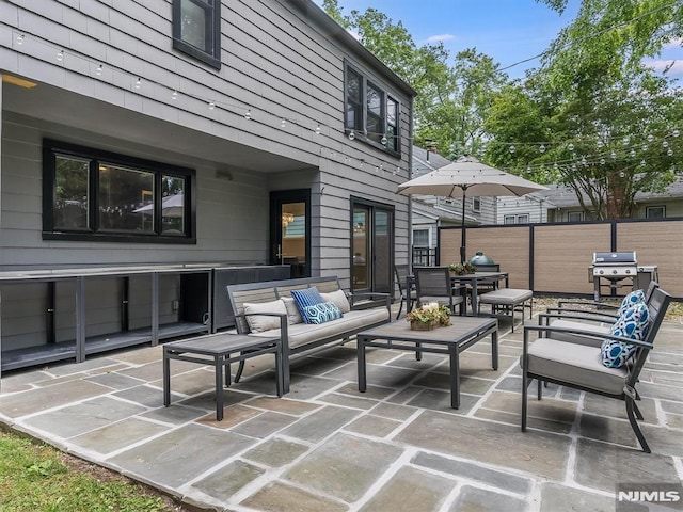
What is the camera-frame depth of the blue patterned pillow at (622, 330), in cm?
261.5
